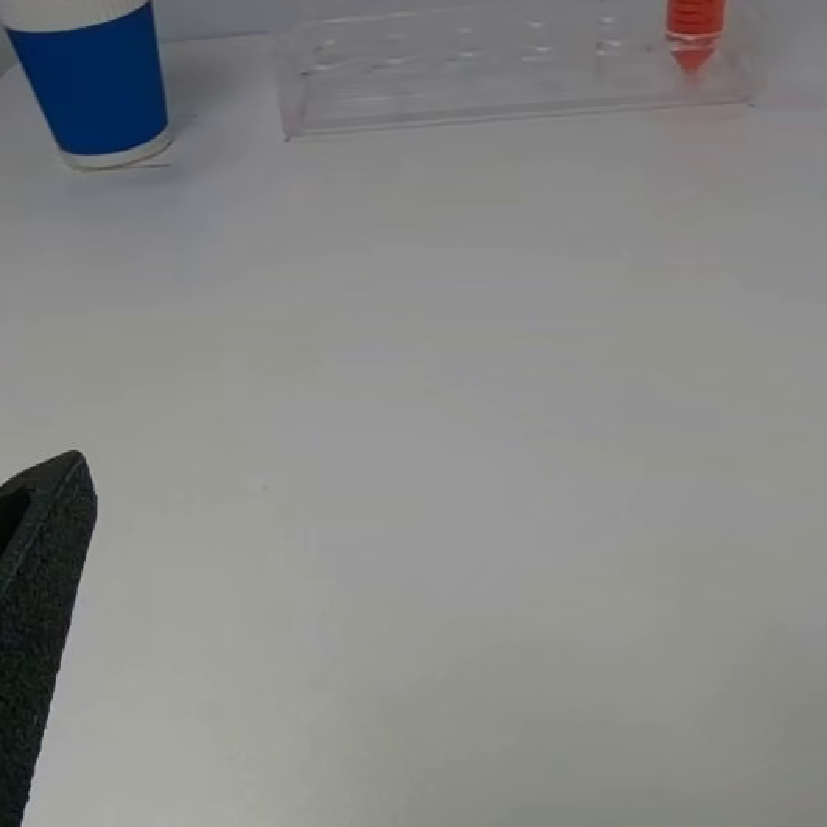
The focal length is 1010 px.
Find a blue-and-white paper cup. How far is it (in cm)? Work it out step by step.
Location: (72, 14)
Opposite edges: (22, 65), (158, 48)
Size in pixels = √((158 - 22)² + (65 - 48)²) = 137 px
Physical size ≈ 6.6 cm
Distance from the camera = focal length × physical size / size in pixels = 1010 × 6.6 / 137 = 48.7 cm
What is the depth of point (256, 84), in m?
0.601
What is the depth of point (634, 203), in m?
0.445
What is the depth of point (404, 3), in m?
0.603
